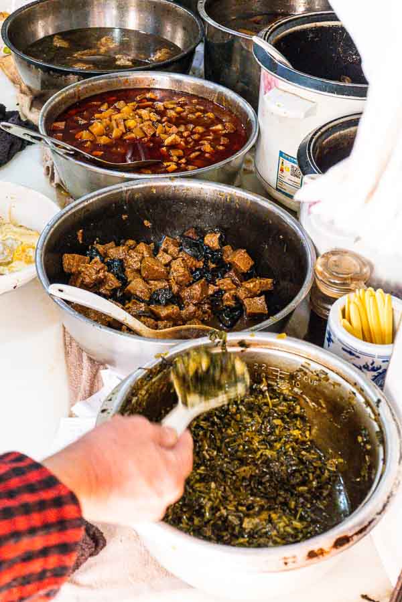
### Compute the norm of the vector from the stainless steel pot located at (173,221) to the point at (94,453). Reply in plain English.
Between the stainless steel pot located at (173,221) and the point at (94,453), the distance is 0.442 meters.

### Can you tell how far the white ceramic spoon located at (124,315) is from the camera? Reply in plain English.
Relative to the camera, the white ceramic spoon located at (124,315) sits at a depth of 0.965 meters.

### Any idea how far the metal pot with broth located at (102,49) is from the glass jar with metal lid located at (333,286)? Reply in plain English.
Straight-line distance, the metal pot with broth located at (102,49) to the glass jar with metal lid located at (333,286): 0.695 meters.

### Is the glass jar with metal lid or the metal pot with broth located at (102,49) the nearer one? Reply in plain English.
Comparing the glass jar with metal lid with the metal pot with broth located at (102,49), the nearer to the camera is the glass jar with metal lid.

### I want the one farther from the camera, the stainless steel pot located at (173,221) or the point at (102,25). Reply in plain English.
Depth comparison of the stainless steel pot located at (173,221) and the point at (102,25): the farther is the point at (102,25).

